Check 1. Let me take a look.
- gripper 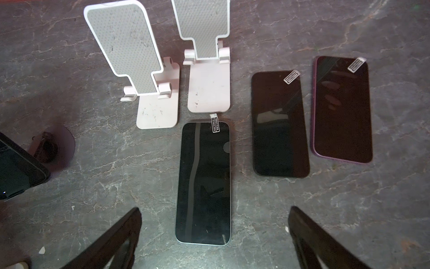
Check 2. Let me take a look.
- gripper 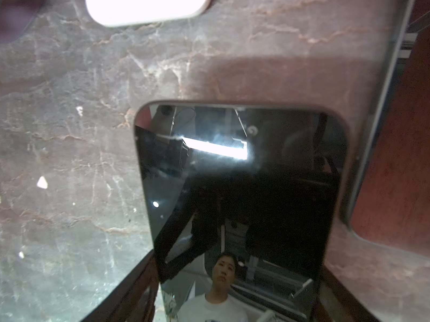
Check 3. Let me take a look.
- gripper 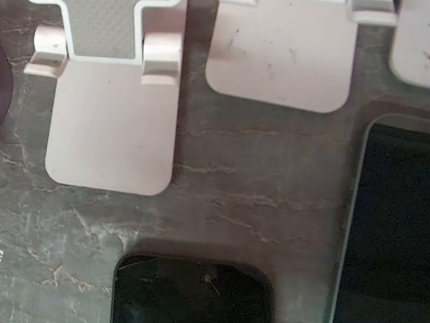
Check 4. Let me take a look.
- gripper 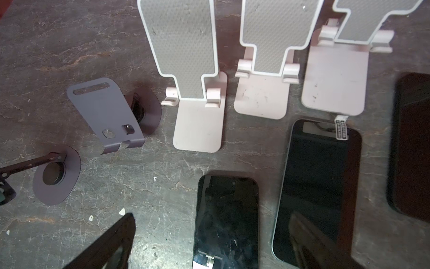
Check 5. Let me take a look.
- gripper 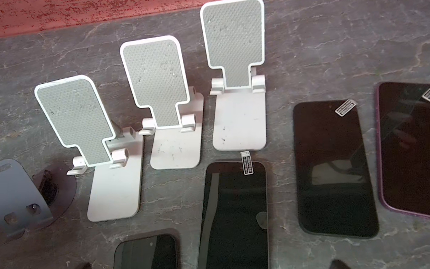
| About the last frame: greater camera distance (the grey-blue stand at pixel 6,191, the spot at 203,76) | The spot at 203,76. |
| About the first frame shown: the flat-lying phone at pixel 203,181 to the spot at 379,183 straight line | 8.7 in. |
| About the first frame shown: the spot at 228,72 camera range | 9.6 in. |
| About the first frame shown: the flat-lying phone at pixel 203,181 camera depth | 8.0 in. |
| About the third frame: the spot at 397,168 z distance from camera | 8.4 in. |
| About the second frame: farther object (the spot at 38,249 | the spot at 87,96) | The spot at 38,249. |
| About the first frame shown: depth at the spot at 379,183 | 7.4 in. |
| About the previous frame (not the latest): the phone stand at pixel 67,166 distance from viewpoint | 9.4 in. |
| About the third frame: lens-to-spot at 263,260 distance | 8.3 in. |
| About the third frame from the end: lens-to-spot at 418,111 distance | 9.0 in. |
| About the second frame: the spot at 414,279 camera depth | 3.2 in. |
